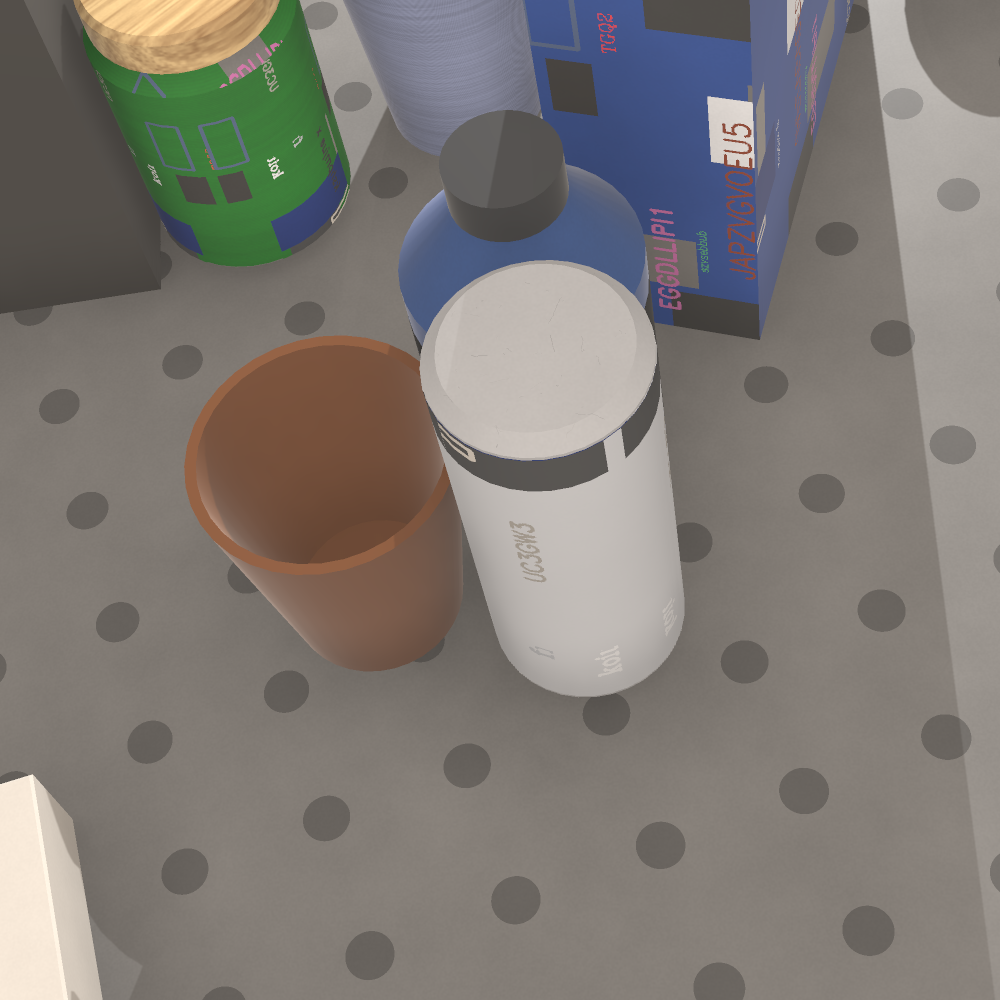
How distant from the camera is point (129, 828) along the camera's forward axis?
1.756 feet

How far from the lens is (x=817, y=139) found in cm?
62.2

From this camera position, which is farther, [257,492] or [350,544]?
[350,544]

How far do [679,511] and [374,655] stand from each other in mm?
98

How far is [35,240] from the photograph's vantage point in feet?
1.971

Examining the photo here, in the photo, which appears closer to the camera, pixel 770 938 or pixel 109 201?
pixel 770 938

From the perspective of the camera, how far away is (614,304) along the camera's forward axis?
0.437 meters

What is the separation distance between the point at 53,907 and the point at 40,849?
0.052 ft

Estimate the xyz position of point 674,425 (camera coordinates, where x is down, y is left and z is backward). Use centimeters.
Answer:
(-2.2, -5.1, -57.6)

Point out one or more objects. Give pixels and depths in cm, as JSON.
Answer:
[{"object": "can", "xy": [560, 471], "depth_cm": 43.0}]

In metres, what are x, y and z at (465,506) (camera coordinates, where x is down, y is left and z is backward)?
(0.002, 0.008, -0.464)

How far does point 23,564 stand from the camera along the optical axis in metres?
0.582

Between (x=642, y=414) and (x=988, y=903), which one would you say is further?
(x=988, y=903)

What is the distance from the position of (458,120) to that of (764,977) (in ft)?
0.925

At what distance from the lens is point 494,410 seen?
0.427 metres

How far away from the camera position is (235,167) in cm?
57.9

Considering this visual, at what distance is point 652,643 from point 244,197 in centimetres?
18.8

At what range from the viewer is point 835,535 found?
0.551 metres
